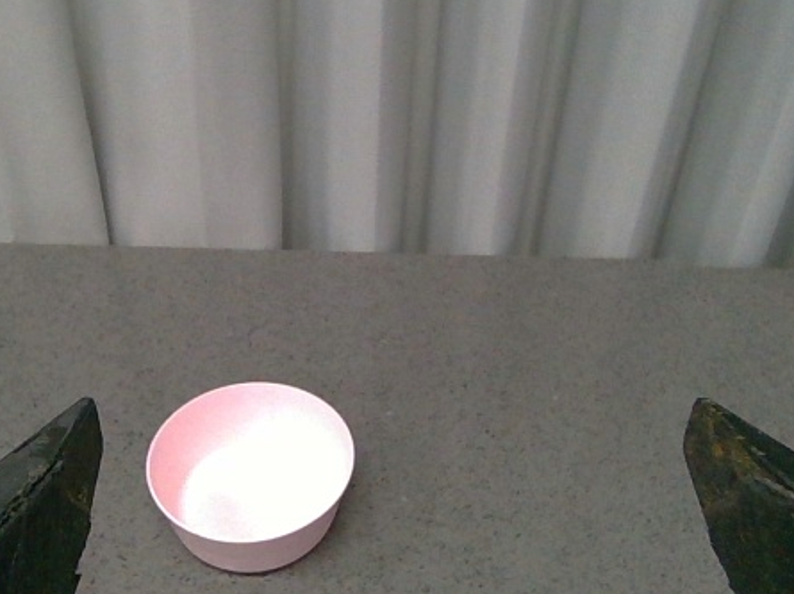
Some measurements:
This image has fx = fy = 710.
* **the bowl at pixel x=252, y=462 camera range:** 0.470m
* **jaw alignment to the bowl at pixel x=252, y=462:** Left 0.055m / down 0.284m
